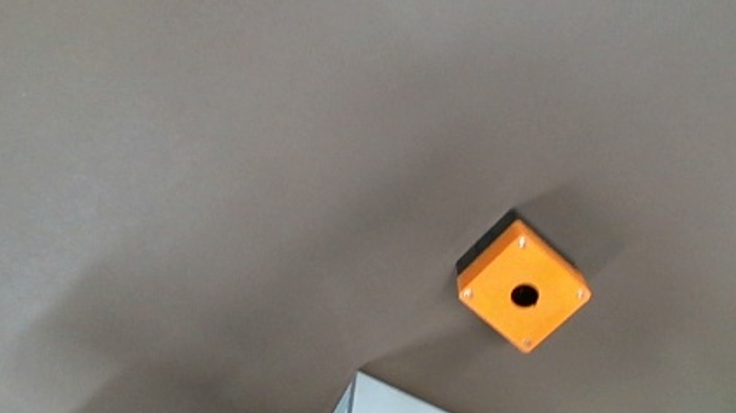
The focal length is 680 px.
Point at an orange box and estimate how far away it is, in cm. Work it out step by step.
Location: (515, 281)
Edge pixels: (485, 319), (555, 249)
Span in the image = √((555 - 485)² + (319 - 249)²) = 99 px
Physical span ≈ 7.8 cm
Distance from the camera = focal length · physical span / span in the image = 680 · 7.8 / 99 = 53.6 cm
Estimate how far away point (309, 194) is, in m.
0.570
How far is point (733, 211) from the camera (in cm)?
55.5
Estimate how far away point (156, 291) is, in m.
0.613
